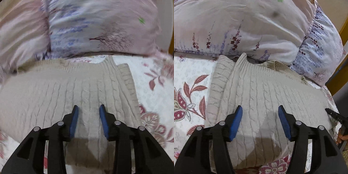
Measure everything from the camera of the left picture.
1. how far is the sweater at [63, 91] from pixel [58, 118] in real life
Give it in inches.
2.1 in or so.
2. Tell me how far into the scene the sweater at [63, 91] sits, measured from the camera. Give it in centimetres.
About 14.8 cm from the camera.
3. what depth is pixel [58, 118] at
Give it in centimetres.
Roughly 11.1 cm from the viewpoint.
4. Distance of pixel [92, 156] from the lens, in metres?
Pixel [92, 156] sits about 0.072 m away.
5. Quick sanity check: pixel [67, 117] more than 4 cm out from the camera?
yes
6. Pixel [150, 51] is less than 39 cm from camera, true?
yes
